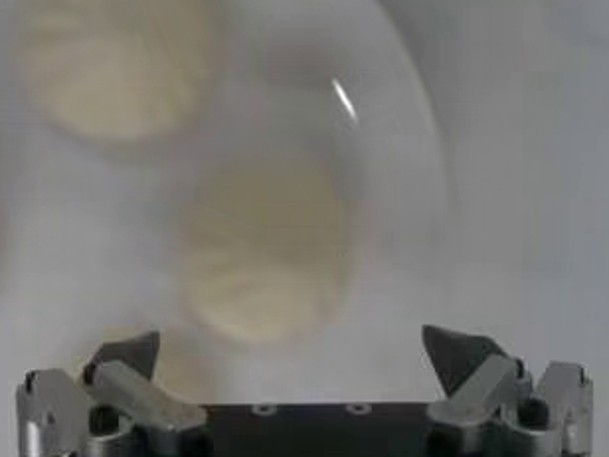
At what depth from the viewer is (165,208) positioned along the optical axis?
280mm

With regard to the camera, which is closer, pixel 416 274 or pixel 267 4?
pixel 267 4

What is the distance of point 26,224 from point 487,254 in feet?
0.732

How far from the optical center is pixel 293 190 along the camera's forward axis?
0.297 metres

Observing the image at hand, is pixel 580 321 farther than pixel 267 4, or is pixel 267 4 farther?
pixel 580 321

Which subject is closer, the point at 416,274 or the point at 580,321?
the point at 416,274

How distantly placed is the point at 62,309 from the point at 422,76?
0.199 m

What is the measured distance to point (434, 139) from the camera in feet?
0.996

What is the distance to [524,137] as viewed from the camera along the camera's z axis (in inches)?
13.49

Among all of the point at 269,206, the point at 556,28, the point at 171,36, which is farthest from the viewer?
the point at 556,28

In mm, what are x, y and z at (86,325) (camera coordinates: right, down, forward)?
(-93, 41, 274)

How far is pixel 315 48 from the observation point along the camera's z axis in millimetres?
287

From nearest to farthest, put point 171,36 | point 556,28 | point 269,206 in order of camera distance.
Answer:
1. point 171,36
2. point 269,206
3. point 556,28

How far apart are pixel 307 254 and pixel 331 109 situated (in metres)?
0.067

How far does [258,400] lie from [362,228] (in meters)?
0.092

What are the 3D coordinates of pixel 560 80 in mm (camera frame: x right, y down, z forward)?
(134, -78, 347)

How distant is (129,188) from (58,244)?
0.122ft

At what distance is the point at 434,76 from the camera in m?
0.321

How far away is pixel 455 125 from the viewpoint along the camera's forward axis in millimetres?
328

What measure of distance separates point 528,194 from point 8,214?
25.4 centimetres

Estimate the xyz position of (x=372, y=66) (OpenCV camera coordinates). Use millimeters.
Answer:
(30, -73, 292)

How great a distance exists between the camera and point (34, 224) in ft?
0.860

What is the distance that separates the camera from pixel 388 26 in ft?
0.939
